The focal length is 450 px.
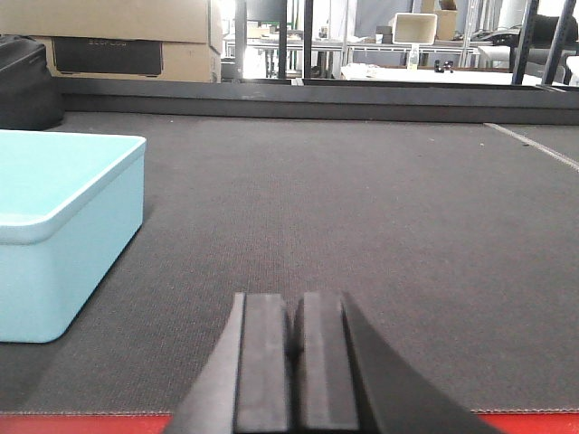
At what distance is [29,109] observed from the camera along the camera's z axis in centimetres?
88.8

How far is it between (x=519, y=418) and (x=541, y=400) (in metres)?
0.025

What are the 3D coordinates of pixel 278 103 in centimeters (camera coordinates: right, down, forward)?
(-2.6, -24.3, 110.3)

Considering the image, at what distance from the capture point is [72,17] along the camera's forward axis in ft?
3.424

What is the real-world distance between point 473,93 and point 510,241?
0.686 meters

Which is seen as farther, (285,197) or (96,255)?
(285,197)

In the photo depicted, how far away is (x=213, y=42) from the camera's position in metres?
1.109

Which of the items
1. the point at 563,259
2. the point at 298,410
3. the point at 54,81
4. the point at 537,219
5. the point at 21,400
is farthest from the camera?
the point at 54,81

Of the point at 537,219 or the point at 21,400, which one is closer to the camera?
the point at 21,400

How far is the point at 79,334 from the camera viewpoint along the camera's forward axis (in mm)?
349

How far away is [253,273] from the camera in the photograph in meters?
0.438

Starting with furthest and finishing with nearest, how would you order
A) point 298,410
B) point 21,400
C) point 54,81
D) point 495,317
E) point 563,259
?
point 54,81, point 563,259, point 495,317, point 21,400, point 298,410

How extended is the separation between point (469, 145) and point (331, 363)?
0.925 metres

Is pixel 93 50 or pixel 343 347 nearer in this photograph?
pixel 343 347

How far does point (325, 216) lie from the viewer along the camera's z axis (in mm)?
575

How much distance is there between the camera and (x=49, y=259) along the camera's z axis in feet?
1.040

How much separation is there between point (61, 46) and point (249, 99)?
0.455 metres

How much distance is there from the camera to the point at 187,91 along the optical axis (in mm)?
1089

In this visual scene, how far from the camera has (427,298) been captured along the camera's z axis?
0.410 metres

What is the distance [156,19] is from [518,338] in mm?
997

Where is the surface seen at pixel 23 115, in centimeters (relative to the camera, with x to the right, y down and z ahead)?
(-51.1, -16.9, 87.6)

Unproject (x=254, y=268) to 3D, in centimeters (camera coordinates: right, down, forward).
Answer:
(-3.4, 6.6, 44.8)

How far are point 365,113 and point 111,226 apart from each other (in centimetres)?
81.2
